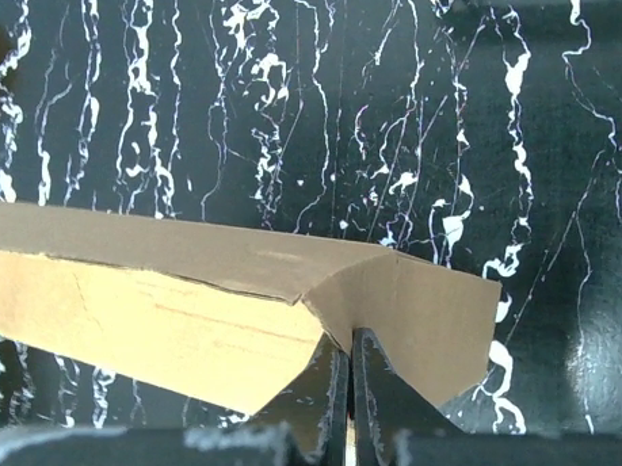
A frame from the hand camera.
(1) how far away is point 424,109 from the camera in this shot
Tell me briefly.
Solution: The picture puts point 424,109 at a depth of 14.7 inches.
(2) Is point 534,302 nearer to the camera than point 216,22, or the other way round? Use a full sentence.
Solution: Between point 216,22 and point 534,302, the one that comes first in depth is point 534,302.
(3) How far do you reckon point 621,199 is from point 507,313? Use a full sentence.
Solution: The segment joining point 621,199 and point 507,313 has a length of 3.9 inches.
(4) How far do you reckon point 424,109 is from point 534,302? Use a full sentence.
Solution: Point 534,302 lies at a distance from point 424,109 of about 6.0 inches.
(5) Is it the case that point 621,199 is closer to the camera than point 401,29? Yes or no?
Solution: yes
